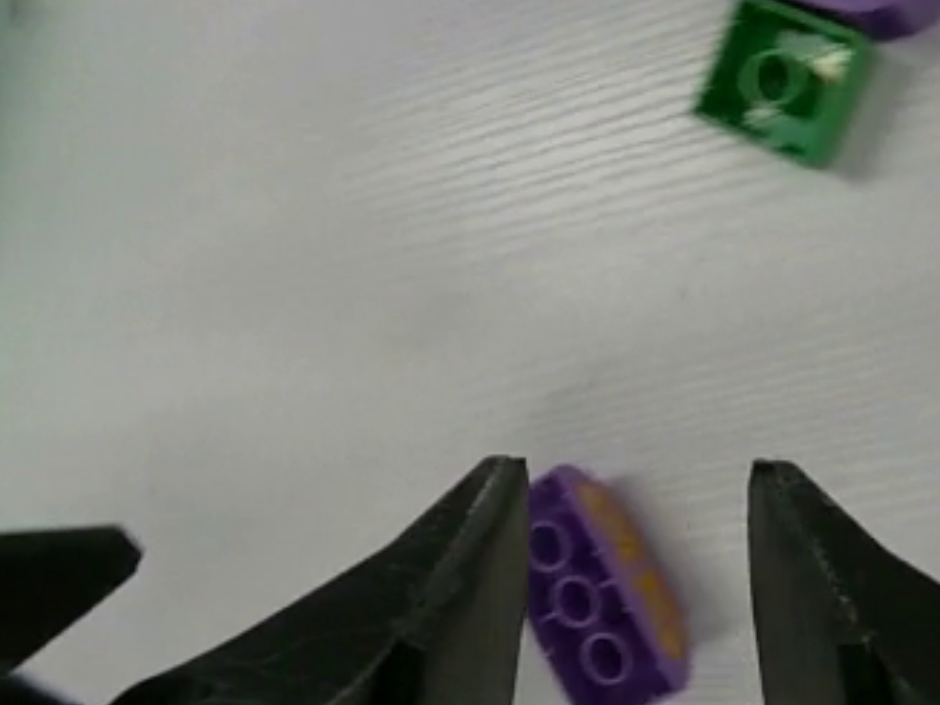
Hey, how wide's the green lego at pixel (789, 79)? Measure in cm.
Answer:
3.3 centimetres
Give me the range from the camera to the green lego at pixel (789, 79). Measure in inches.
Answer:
10.4 inches
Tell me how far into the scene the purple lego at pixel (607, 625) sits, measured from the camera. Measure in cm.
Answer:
28.3 centimetres
